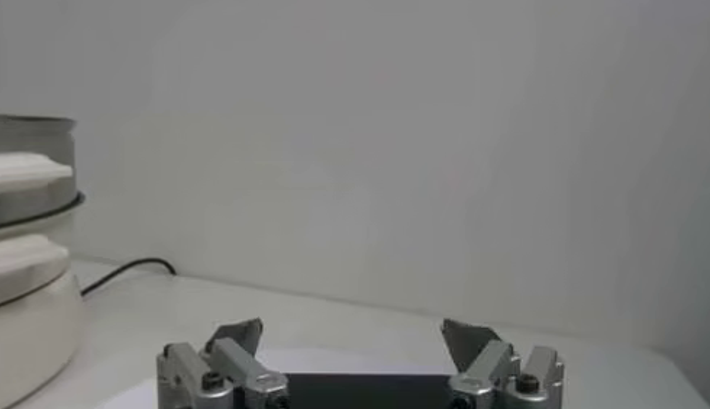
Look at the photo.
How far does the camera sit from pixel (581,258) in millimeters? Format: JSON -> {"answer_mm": 524}
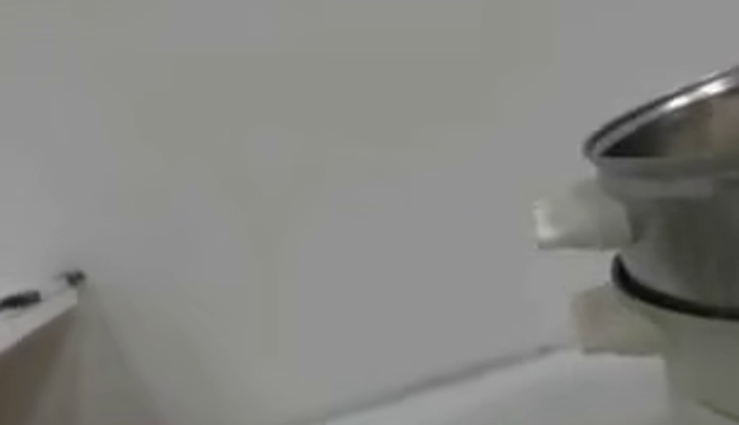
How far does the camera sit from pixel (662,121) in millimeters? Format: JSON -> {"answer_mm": 507}
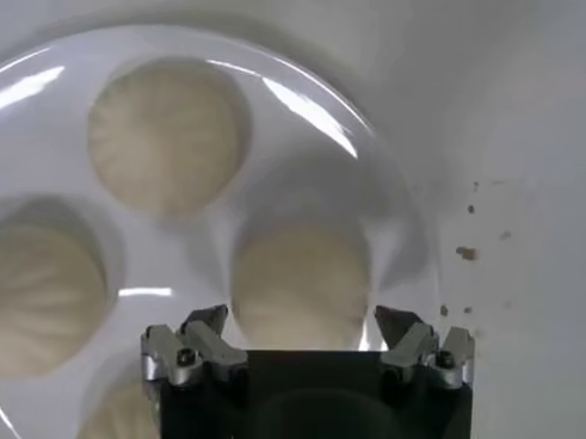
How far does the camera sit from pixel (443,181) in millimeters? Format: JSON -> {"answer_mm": 268}
